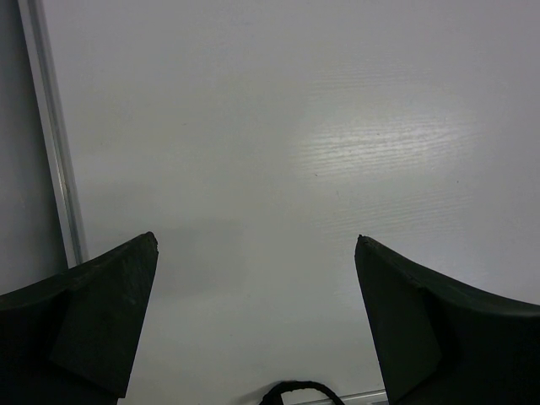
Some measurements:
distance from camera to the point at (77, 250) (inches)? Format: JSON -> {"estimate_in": 14.5}
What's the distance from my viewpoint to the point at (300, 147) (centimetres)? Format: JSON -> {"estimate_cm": 36.9}
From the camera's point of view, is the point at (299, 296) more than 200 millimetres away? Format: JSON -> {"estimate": true}
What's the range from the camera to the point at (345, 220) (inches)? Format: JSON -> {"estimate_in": 14.9}
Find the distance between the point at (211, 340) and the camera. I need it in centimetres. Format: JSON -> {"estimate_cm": 37.9}
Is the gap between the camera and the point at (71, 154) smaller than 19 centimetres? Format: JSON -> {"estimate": false}
